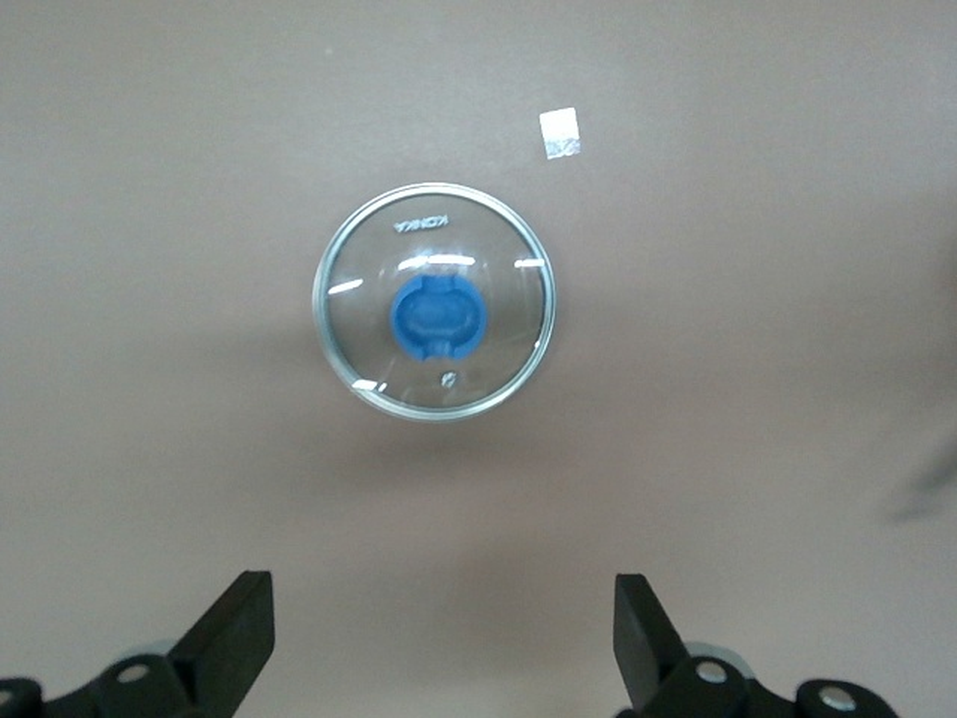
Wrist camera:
Next, the distance between the lid near (438,317) and the small white tag near (559,135). Roughly is fine. 15 centimetres
Say the depth of the lid. Roughly is fine. 40 centimetres
Does the small white tag fit in 5 centimetres of space side to side? yes
